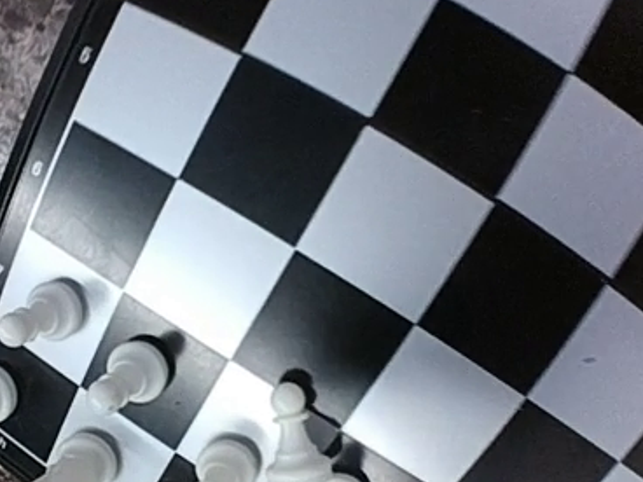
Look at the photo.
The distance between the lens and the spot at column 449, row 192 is 0.126 m.
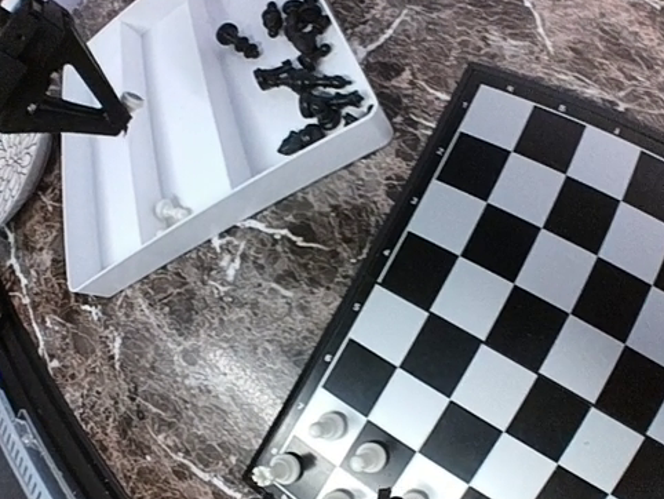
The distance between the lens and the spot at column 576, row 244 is 0.211 m.
